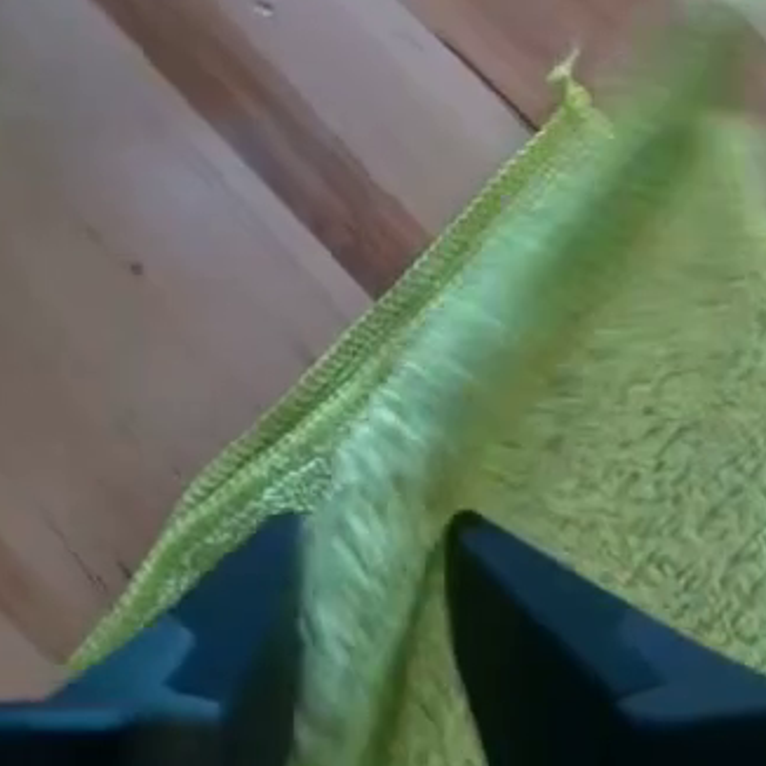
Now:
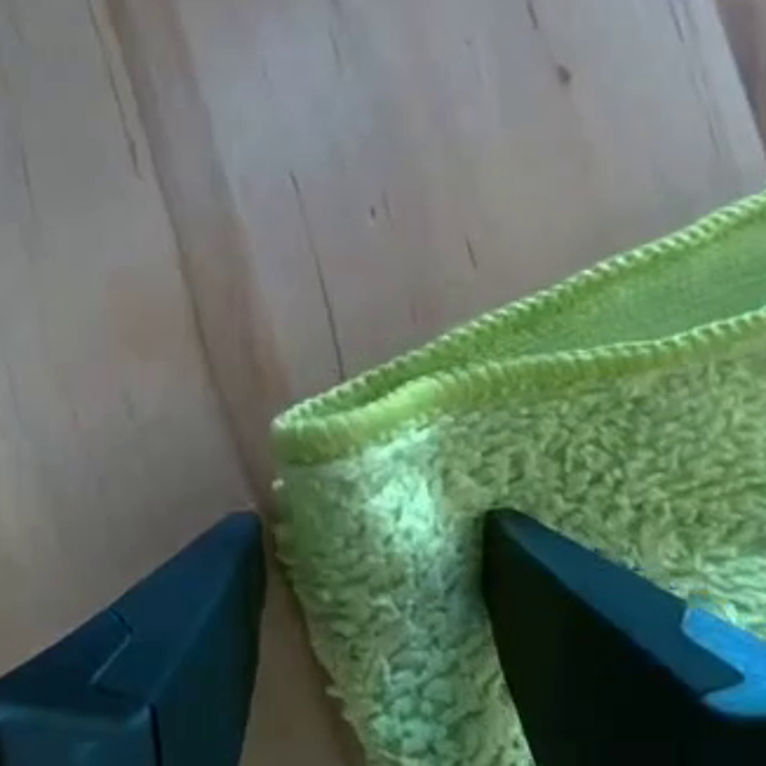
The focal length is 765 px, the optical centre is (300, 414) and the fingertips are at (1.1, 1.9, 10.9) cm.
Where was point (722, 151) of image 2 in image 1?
[310, 278]
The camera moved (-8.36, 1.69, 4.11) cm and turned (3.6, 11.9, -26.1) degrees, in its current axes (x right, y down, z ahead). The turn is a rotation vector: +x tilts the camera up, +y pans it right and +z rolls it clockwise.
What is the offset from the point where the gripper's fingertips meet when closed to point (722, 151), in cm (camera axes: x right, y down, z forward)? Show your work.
Match in image 1: (310, 278)
Lens distortion: small
With the camera's turn undone = (310, 278) rotated by (-3.6, -11.9, 26.1) degrees = (204, 307)
Disparity in x = 204 - 722 = -518 px
Pixels from centre = 204 - 300 = -96 px
Depth = (focal length * move right - pixels from centre * move ahead) / disparity = (765 * (-8.36) - (-96) * 4.11) / (-518) = (-6395.4 - (-394.56)) / (-518) = -6000.84 / (-518) = 11.6 cm
Right of the camera = (x - centre x) * depth / focal length = (722 - 300) * 11.6 / 765 = 6.4 cm
Down from the camera = (y - centre y) * depth / focal length = (151 - 414) * 11.6 / 765 = -4.0 cm
Offset = (right, down, depth) - fingertips = (6.4, -4.0, 11.6) - (1.1, 1.9, 10.9) = (5.3, -5.9, 0.7) cm
Between the fingers? no
